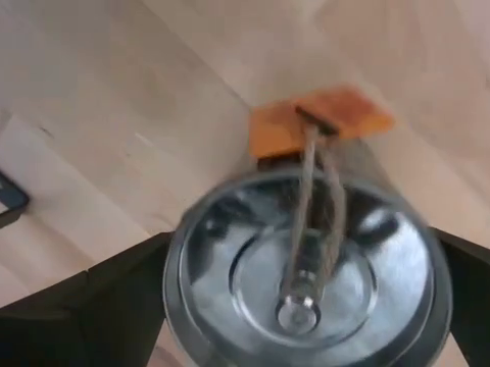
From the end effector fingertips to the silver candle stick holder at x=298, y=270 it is 2.1 centimeters.
